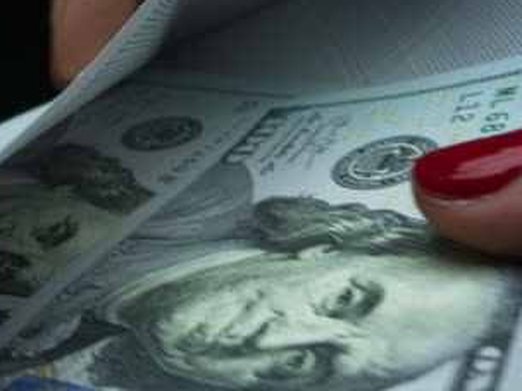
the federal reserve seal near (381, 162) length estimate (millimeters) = 13
